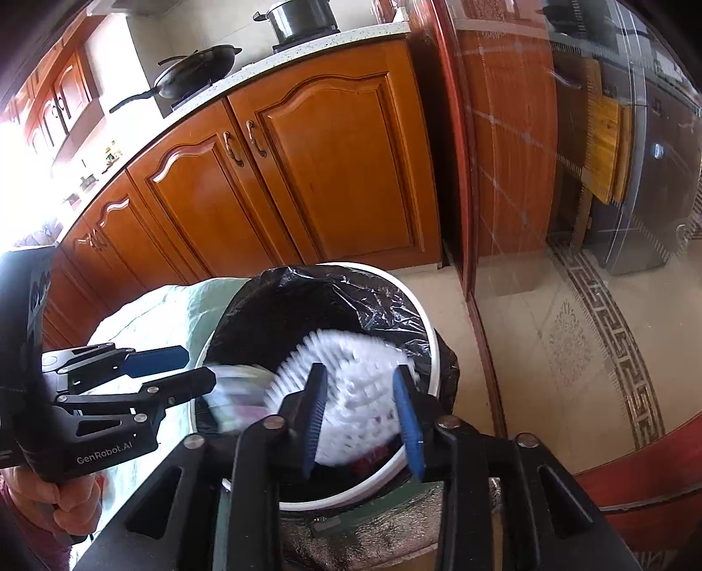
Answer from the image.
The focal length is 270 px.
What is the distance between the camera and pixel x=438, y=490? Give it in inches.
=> 12.8in
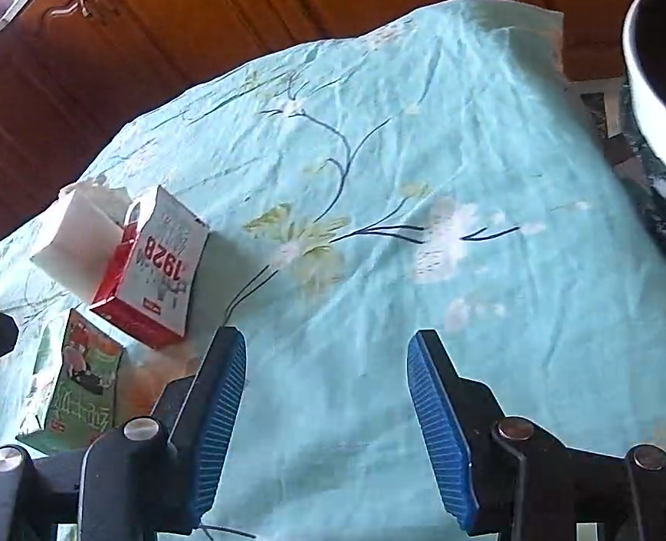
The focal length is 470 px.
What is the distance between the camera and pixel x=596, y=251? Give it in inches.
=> 6.4in
